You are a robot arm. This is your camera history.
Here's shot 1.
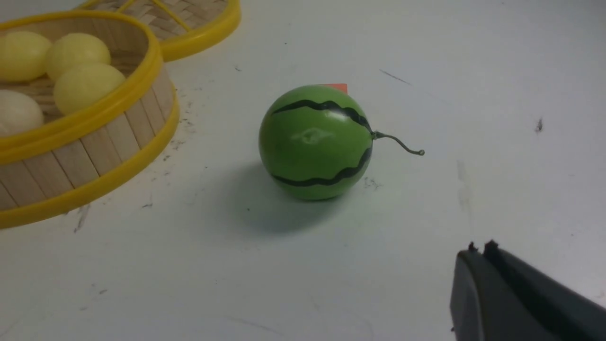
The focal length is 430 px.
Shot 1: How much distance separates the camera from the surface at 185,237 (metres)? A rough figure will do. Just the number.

0.29

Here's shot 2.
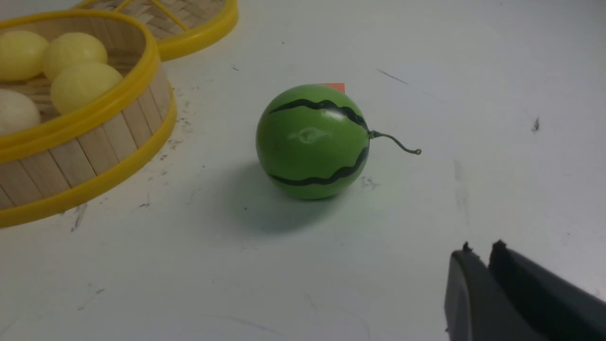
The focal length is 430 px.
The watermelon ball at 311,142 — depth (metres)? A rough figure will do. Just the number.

0.26

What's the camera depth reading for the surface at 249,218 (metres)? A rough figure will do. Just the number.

0.29

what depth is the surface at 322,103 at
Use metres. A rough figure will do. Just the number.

0.26

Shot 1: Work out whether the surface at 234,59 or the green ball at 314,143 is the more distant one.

surface at 234,59

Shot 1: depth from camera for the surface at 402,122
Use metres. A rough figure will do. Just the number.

0.37

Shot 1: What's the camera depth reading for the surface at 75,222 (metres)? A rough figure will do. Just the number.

0.31

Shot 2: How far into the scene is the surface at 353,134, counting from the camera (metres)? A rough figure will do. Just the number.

0.26

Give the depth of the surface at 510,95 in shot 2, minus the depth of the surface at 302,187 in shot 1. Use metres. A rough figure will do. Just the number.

0.11

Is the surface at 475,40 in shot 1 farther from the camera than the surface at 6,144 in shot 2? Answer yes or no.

Yes.

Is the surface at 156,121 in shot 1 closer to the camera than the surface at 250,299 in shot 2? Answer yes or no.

No.

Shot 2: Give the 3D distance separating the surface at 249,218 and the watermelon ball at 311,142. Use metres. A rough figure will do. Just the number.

0.08

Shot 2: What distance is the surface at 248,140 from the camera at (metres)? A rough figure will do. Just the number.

0.36

